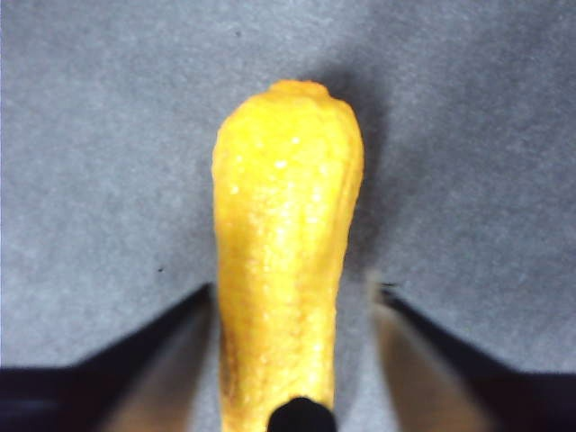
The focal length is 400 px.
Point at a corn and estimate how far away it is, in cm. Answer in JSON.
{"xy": [283, 243], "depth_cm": 10.0}
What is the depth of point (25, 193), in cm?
13.5
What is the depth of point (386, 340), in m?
0.113
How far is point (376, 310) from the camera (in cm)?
12.0
